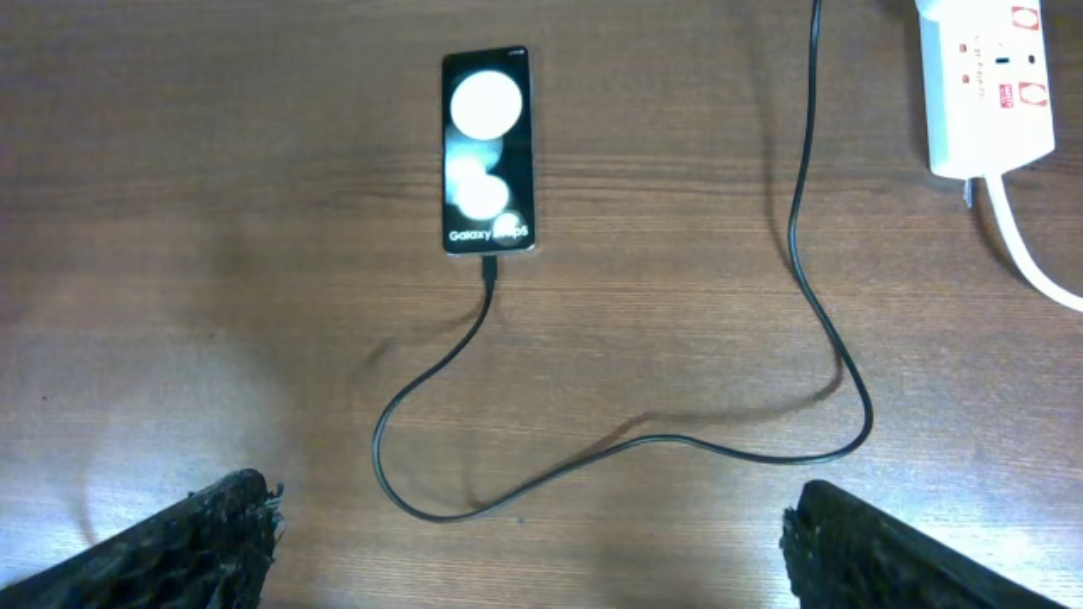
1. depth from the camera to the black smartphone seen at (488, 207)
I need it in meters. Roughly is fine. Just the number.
0.42
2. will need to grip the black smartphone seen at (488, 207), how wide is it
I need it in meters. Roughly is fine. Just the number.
0.07
